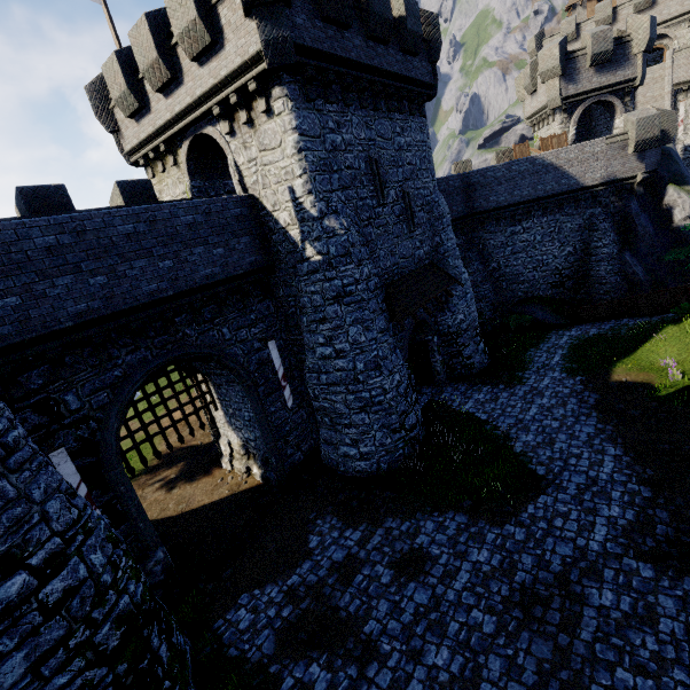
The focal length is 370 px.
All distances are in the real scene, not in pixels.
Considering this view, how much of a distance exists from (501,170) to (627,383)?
49.1ft

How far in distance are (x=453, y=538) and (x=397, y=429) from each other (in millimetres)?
4363

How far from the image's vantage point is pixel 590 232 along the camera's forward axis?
78.0 ft

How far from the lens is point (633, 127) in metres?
20.9

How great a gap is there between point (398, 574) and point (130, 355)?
9.80 m

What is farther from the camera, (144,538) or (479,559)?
(144,538)

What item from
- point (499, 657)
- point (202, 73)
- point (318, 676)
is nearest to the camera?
point (499, 657)

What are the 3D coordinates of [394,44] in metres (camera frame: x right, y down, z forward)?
(2.03, -12.12, 14.61)

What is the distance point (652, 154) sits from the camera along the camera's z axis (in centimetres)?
2250

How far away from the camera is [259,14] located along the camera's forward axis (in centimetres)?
1003

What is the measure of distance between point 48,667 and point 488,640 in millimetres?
8311

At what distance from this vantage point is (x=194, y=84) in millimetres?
12515

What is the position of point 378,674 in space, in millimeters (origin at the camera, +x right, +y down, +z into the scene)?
(748, 7143, 8007)

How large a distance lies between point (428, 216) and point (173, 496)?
17.8 metres

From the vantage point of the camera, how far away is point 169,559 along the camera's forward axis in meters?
11.6

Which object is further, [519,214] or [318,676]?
[519,214]

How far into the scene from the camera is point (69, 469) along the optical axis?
29.6ft

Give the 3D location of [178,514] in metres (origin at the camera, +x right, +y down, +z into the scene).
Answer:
(-6.89, 7.01, 15.45)

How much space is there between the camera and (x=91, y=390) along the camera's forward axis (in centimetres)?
1015

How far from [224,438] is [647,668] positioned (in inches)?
607

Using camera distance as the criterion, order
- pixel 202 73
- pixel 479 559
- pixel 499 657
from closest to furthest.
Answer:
pixel 499 657 < pixel 479 559 < pixel 202 73

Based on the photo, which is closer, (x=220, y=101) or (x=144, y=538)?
(x=144, y=538)

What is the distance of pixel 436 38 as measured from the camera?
1655 cm
